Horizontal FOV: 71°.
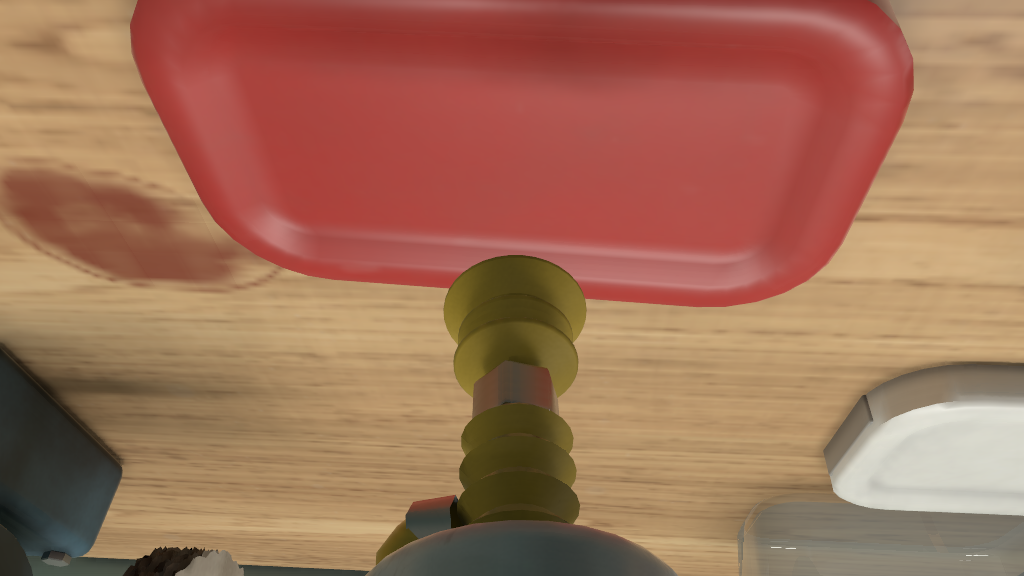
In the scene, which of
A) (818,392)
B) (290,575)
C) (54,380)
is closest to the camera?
(818,392)

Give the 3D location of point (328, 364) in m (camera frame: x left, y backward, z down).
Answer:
(0.073, -0.285, 0.031)

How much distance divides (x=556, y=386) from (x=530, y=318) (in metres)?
0.01

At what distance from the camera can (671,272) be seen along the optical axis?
0.643ft

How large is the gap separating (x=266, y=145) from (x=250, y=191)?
0.70 inches

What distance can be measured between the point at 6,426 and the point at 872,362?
1.108 ft

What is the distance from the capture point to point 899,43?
0.14 m

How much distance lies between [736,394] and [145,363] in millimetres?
241

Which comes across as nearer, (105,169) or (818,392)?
(105,169)

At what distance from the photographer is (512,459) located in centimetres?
9.3

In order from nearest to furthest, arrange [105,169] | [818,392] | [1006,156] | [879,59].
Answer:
[879,59] < [1006,156] < [105,169] < [818,392]

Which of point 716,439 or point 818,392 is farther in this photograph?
point 716,439

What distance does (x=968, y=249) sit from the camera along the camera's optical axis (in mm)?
215

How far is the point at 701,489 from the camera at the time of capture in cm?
35.9

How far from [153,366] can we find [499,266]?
232mm

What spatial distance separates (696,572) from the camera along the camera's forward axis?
0.46 m

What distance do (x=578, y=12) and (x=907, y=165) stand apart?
10.9 cm

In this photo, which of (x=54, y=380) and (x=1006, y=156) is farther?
(x=54, y=380)

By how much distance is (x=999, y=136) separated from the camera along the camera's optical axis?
0.598 ft

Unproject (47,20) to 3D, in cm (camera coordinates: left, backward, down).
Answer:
(11.1, -17.1, -6.4)

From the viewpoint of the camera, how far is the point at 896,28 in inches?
5.30

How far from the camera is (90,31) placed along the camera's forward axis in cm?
17.3

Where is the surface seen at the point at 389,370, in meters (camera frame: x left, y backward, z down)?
(0.049, -0.286, 0.033)
